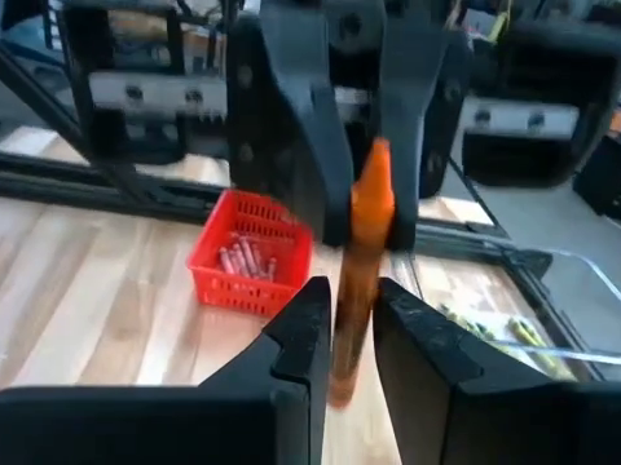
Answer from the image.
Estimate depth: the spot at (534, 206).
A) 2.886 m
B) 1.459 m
A) 2.886 m
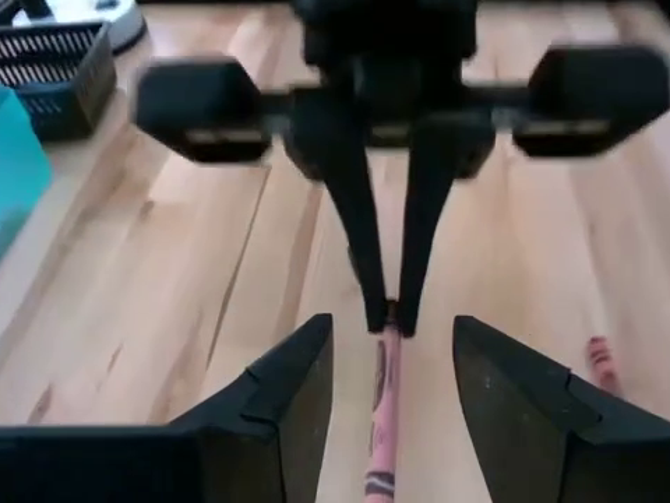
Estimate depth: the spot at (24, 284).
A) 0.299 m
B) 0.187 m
A) 0.299 m
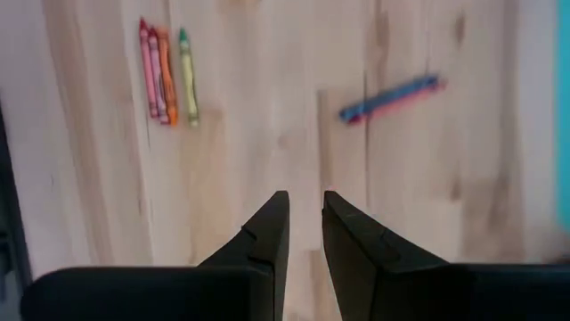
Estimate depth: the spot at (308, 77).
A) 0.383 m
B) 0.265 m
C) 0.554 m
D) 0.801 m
B) 0.265 m
